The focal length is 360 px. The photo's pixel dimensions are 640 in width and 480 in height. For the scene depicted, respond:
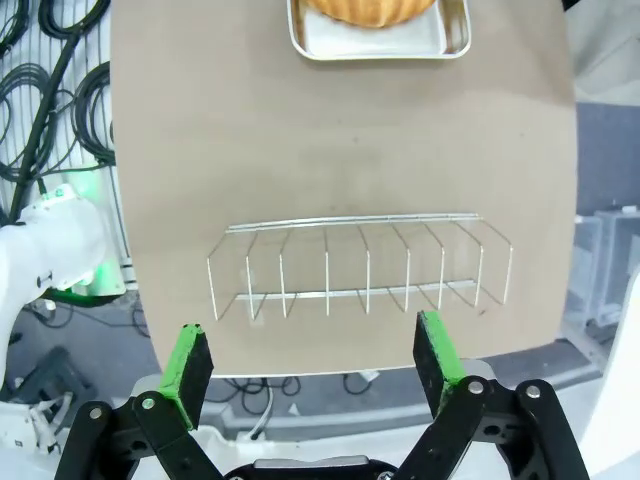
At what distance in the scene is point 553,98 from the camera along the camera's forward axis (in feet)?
1.240

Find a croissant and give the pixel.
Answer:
(372, 9)

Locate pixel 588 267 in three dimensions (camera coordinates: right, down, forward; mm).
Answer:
(1163, 92, 1302)

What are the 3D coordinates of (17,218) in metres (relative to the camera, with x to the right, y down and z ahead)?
(-0.543, -0.050, 0.477)

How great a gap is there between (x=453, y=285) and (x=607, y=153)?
141.5cm

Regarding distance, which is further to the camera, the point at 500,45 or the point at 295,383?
the point at 295,383

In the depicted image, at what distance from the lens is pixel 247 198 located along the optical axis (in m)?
0.420

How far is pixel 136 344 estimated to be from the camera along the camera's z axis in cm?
158.2

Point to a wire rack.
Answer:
[360,267]

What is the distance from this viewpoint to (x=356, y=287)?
44.7 cm

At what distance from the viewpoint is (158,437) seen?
0.251 ft

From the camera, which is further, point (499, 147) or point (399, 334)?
point (399, 334)

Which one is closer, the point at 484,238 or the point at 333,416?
the point at 484,238

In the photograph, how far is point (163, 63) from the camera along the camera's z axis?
0.376 metres

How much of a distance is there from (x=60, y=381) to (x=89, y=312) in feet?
1.605

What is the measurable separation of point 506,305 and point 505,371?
1.337 m

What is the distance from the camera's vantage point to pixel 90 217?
1.747 feet

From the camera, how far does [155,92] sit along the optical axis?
0.386 metres

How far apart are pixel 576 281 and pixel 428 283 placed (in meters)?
1.335
